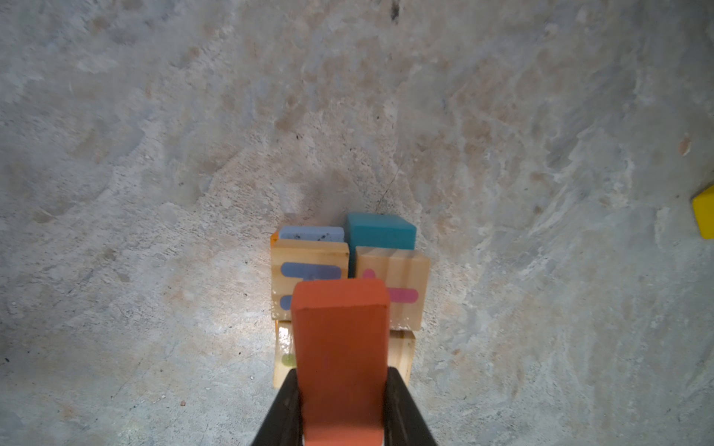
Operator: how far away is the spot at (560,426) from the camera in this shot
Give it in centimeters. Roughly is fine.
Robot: about 18 centimeters
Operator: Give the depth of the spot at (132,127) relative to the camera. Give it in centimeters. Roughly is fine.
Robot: about 12 centimeters
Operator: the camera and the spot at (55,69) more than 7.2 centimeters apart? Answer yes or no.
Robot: yes
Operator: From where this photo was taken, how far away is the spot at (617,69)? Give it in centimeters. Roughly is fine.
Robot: about 13 centimeters
